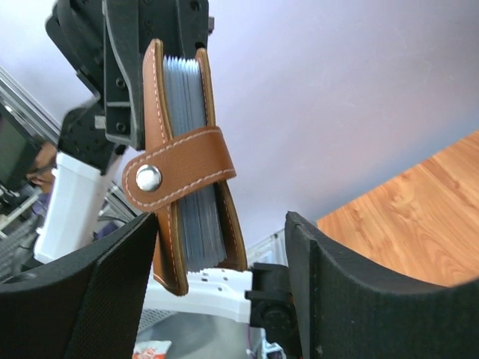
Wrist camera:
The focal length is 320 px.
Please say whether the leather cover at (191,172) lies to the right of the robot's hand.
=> no
